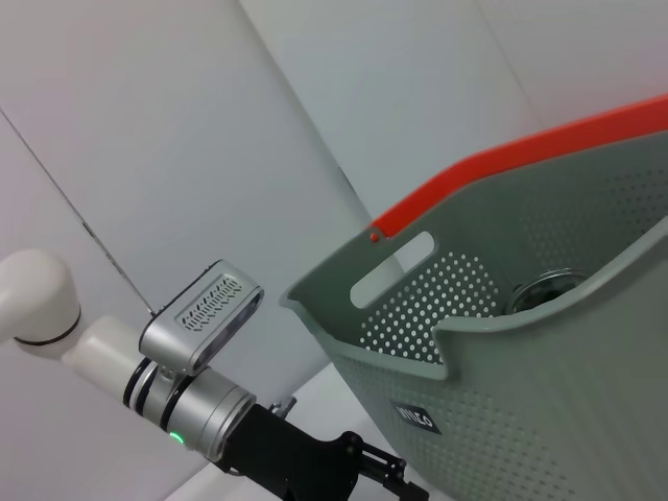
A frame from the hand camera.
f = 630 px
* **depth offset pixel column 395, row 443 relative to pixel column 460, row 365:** 20.9 centimeters.
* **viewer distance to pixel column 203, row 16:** 85.7 centimeters.
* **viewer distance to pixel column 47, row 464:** 76.1 centimeters.
